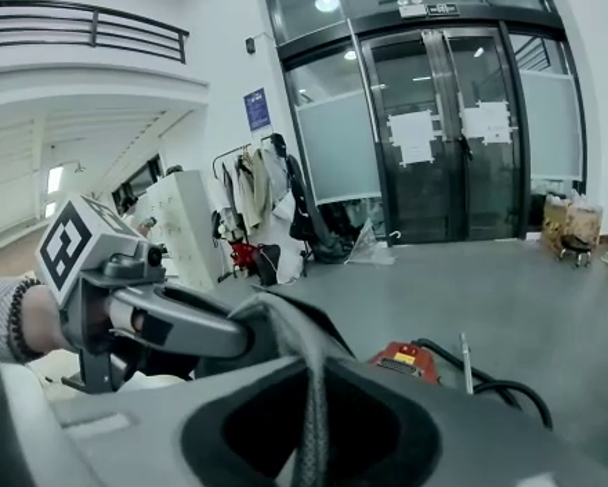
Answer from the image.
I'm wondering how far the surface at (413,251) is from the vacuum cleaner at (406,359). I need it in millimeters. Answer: About 1922 millimeters.
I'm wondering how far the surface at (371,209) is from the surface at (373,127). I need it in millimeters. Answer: About 993 millimeters.
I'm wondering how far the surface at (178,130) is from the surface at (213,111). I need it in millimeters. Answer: About 811 millimeters.
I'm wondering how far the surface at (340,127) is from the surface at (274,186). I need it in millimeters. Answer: About 1073 millimeters.
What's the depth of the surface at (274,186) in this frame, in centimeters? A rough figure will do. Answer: The surface at (274,186) sits about 212 centimeters away.
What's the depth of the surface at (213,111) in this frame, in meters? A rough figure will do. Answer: That's 2.46 meters.
